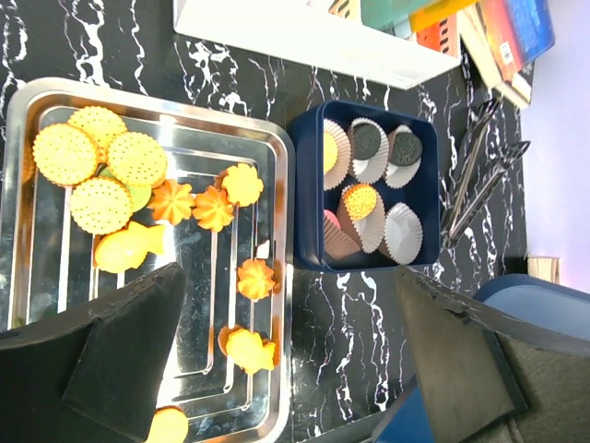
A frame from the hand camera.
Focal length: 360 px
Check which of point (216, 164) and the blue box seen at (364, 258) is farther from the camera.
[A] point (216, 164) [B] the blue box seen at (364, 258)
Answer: B
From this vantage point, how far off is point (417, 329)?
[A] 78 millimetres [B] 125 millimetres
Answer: B
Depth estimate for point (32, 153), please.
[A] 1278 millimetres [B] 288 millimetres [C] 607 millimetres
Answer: B
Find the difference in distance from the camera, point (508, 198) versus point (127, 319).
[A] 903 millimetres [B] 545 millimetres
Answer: B
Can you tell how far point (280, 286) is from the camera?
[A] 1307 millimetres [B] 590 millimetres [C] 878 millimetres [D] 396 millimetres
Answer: D
